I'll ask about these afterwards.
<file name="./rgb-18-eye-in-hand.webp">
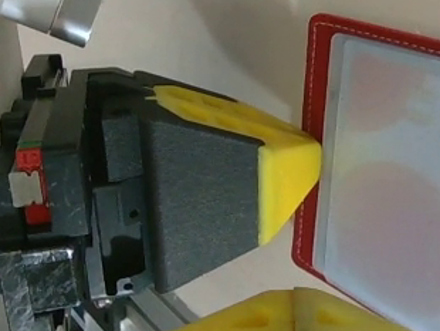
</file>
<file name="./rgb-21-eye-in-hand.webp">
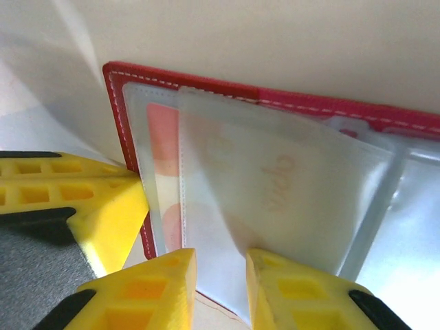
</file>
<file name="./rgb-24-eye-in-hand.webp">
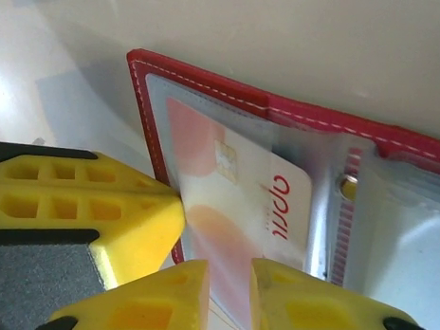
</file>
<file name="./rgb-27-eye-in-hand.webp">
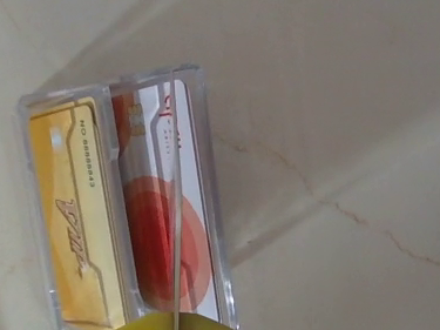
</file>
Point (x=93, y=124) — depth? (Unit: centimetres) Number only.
16.0

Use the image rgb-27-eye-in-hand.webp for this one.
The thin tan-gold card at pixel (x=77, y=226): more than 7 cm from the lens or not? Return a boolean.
True

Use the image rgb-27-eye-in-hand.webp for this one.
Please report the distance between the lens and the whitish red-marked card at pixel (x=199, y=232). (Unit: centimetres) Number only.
15.7

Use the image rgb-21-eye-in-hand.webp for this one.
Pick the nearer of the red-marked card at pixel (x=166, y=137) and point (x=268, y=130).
point (x=268, y=130)

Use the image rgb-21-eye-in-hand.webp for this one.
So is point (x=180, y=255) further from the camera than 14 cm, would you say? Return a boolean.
False

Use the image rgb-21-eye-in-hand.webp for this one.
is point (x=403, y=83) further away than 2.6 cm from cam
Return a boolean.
True

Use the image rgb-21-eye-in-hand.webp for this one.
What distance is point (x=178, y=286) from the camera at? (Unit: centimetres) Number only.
6.5

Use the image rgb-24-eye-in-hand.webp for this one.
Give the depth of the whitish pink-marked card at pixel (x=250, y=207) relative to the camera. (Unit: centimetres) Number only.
10.3

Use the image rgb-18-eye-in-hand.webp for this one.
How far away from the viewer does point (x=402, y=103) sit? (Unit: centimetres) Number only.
16.4

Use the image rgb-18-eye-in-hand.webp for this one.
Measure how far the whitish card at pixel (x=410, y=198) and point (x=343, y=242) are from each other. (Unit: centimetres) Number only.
3.7

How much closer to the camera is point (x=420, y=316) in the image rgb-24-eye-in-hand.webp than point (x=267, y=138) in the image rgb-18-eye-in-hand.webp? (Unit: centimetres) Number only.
10.4

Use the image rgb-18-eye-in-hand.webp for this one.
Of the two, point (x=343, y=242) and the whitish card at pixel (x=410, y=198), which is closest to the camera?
whitish card at pixel (x=410, y=198)

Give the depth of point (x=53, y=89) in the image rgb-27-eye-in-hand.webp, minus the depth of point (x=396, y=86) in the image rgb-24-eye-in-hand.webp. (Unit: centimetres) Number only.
13.7

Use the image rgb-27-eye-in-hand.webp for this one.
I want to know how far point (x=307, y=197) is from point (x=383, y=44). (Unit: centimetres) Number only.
7.7

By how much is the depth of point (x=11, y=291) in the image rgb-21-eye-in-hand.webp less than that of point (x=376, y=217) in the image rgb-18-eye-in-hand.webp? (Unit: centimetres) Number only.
11.0

